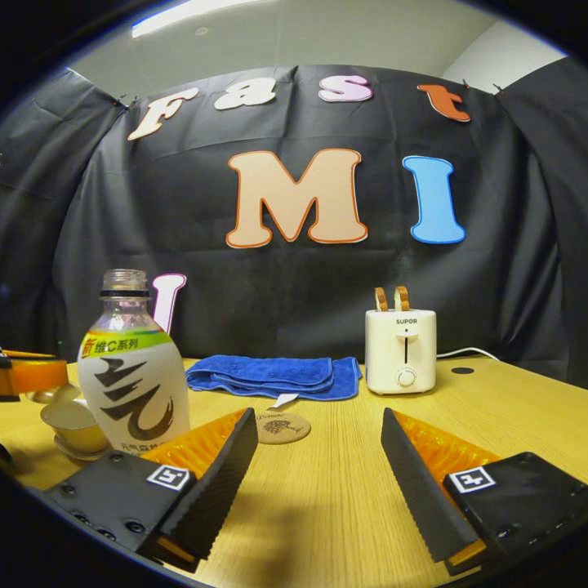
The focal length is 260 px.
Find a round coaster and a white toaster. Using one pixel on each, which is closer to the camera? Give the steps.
Round coaster: at (282, 427), depth ≈ 32.3 cm
White toaster: at (401, 349), depth ≈ 42.7 cm
Comparison: 32.3 < 42.7
Closer to the camera: round coaster
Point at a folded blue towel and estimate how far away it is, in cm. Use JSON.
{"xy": [273, 376], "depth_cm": 49.1}
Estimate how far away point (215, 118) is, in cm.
65.0
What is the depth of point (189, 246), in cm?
70.0
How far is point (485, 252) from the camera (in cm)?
71.6
